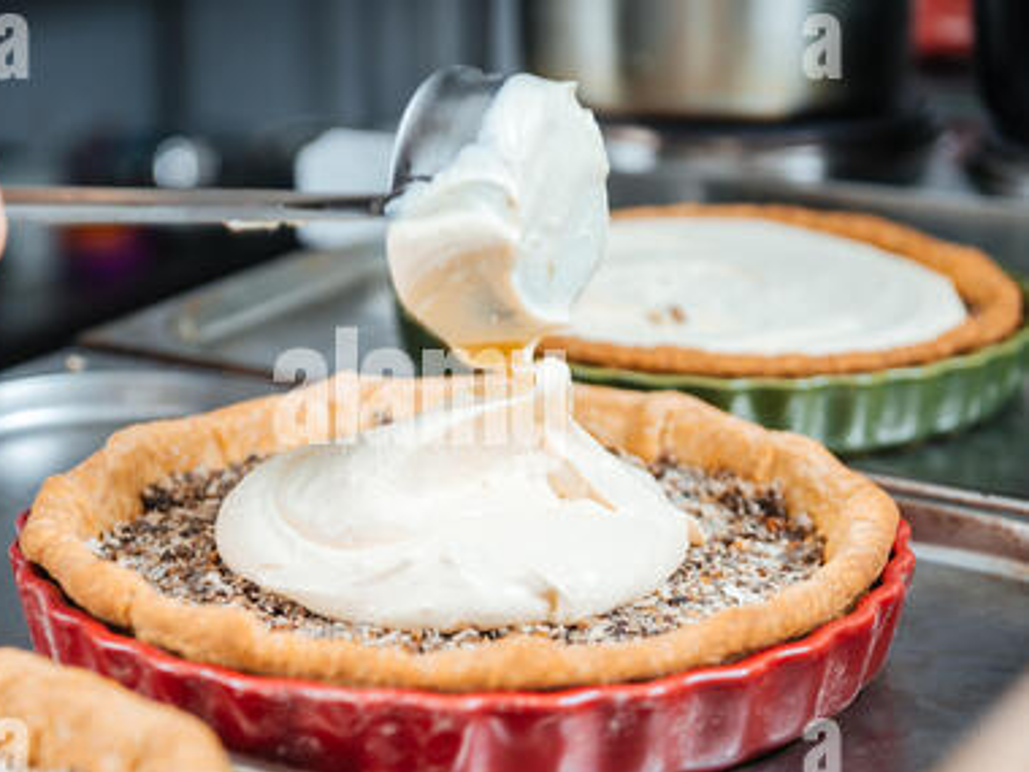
> What is the depth value of the red ceramic tart dish at (499, 727)?
0.627 meters
> Length of the nut filling at (683, 599) (longest side)?
0.238 meters
